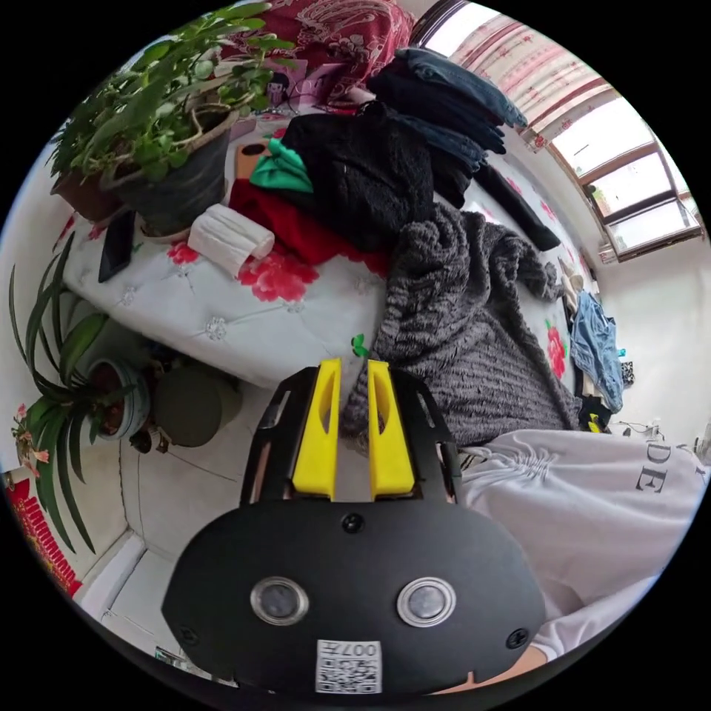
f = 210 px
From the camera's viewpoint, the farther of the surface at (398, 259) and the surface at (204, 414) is the surface at (204, 414).
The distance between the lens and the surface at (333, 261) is 29.8 cm.
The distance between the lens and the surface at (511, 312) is 36.5 cm.
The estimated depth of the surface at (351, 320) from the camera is 29.2 cm.
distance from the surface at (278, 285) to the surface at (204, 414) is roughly 51.1 cm
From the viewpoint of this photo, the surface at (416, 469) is 6.6 cm away.
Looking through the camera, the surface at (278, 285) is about 26.5 cm away.
